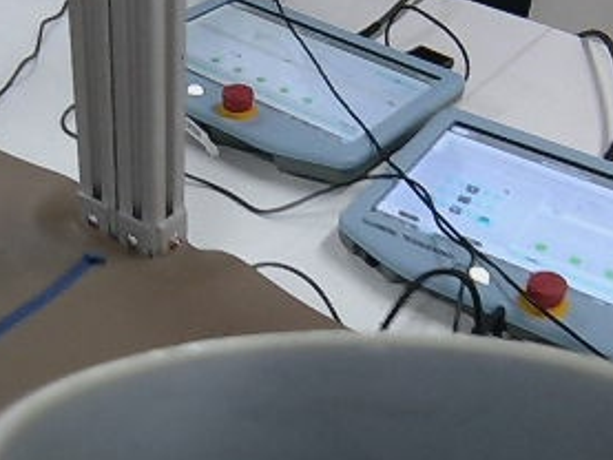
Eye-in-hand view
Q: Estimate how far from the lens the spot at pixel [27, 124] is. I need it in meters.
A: 0.951
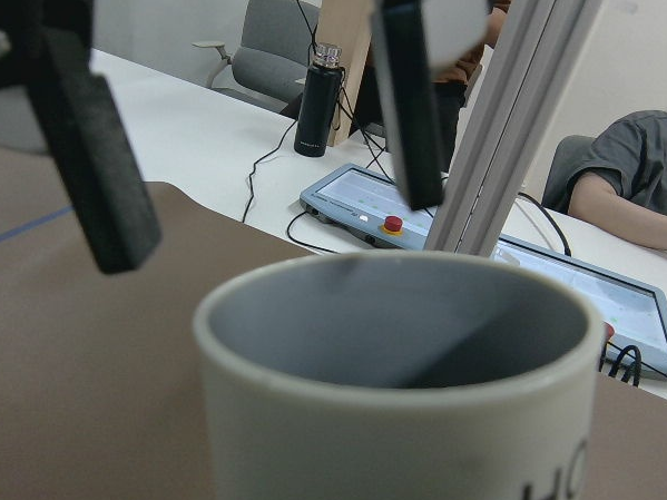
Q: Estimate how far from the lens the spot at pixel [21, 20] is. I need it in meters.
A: 0.101
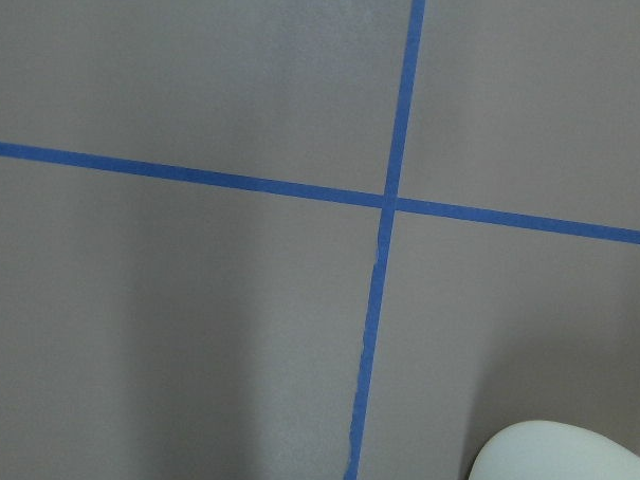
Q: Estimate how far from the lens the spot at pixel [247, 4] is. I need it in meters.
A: 0.354
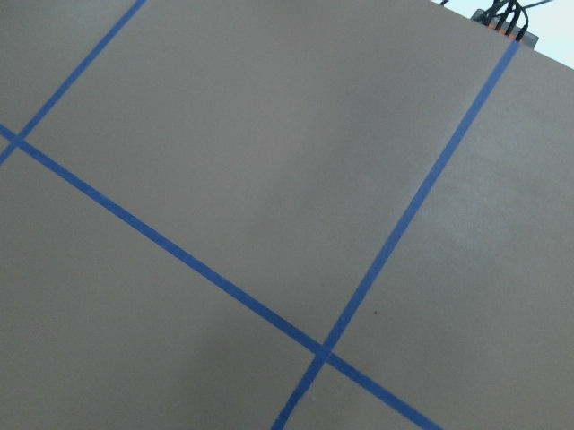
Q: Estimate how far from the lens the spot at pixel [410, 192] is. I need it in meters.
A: 0.418
